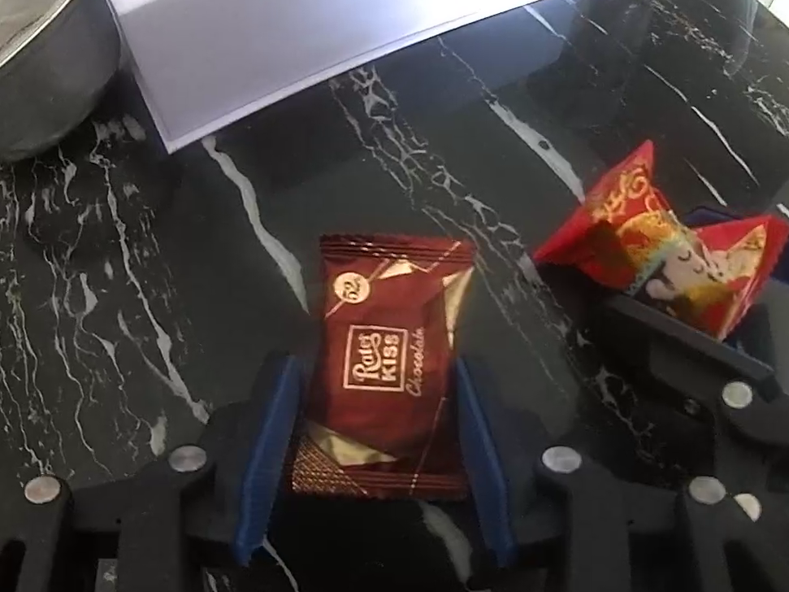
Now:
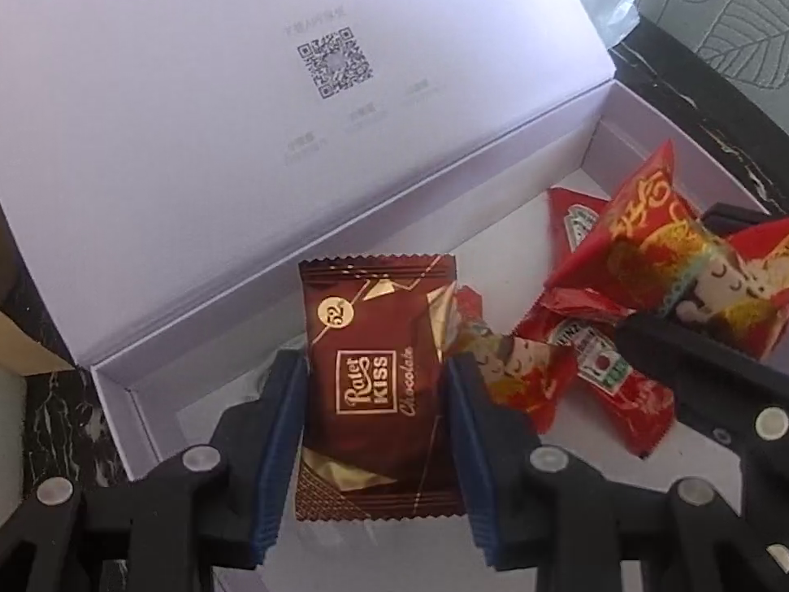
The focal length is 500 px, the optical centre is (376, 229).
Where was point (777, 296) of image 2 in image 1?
moved
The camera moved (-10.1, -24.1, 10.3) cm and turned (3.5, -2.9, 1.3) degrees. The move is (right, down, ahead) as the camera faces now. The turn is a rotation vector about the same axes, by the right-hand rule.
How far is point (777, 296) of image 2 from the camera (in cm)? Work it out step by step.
In image 1: it moved, so can't triangulate
Depth by eye ≈ 8.2 cm
